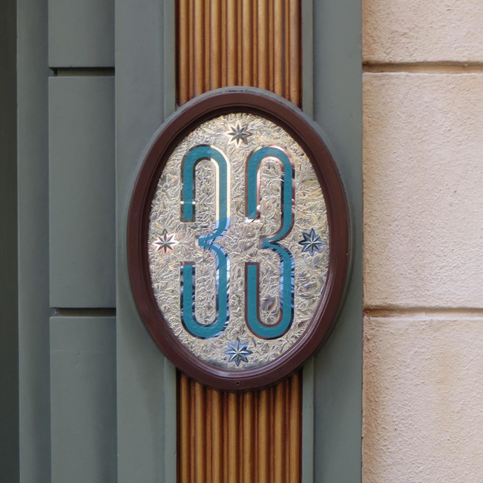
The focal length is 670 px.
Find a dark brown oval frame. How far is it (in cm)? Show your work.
Pixel: (141, 232)
Opposite edges: (235, 90), (240, 389)
Span in the image = sqrt((240 - 235)^2 + (389 - 90)^2) = 299 px
Real span ≈ 45.3 cm
Distance from the camera = focal length * real span / span in the image = 670 * 45.3 / 299 = 101.5 cm
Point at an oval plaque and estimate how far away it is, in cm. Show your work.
Pixel: (238, 240)
Opposite edges: (235, 389), (238, 90)
Span in the image = sqrt((238 - 235)^2 + (389 - 90)^2) = 299 px
Real span ≈ 45.8 cm
Distance from the camera = focal length * real span / span in the image = 670 * 45.8 / 299 = 102.6 cm
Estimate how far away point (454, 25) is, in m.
1.064
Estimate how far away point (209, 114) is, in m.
1.016
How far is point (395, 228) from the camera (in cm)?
106.0
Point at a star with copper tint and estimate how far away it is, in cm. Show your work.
Pixel: (237, 133)
Opposite edges: (227, 137), (247, 128)
Span in the image = sqrt((247 - 227)^2 + (137 - 128)^2) = 22 px
Real span ≈ 3.3 cm
Distance from the camera = focal length * real span / span in the image = 670 * 3.3 / 22 = 100.5 cm
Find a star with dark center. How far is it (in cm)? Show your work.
Pixel: (237, 352)
Opposite edges: (227, 349), (247, 356)
Span in the image = sqrt((247 - 227)^2 + (356 - 349)^2) = 21 px
Real span ≈ 3.2 cm
Distance from the camera = focal length * real span / span in the image = 670 * 3.2 / 21 = 102.1 cm
